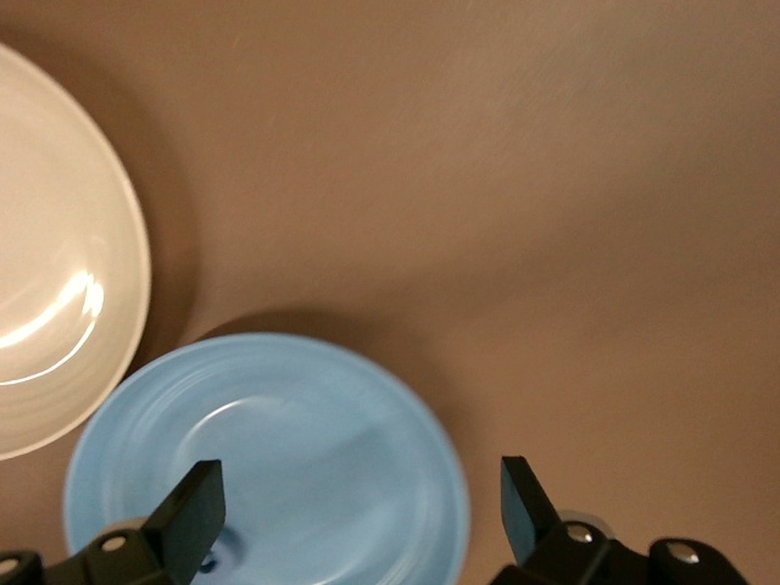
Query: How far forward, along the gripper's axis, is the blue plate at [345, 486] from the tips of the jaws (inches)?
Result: About 3.3 in along the axis.
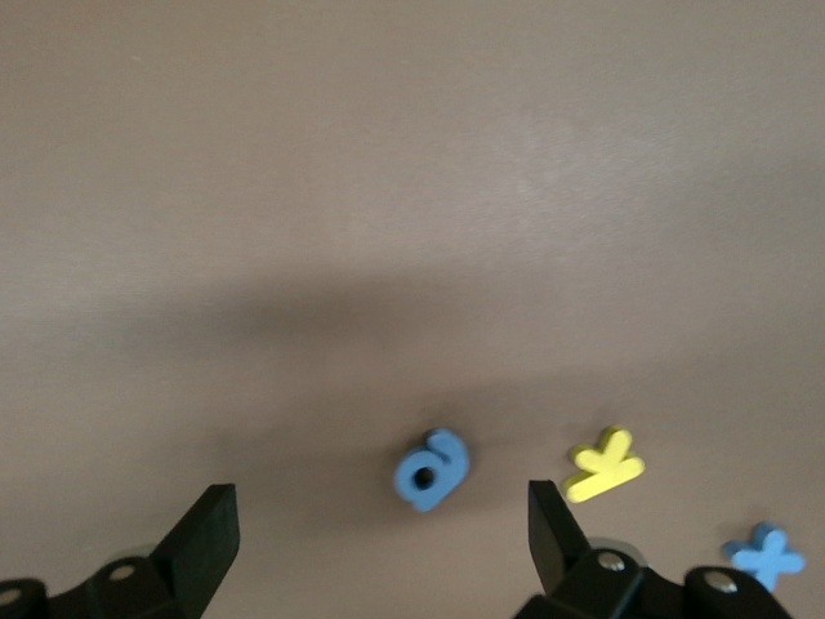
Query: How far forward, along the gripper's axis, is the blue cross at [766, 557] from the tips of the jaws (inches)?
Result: About 1.7 in along the axis.
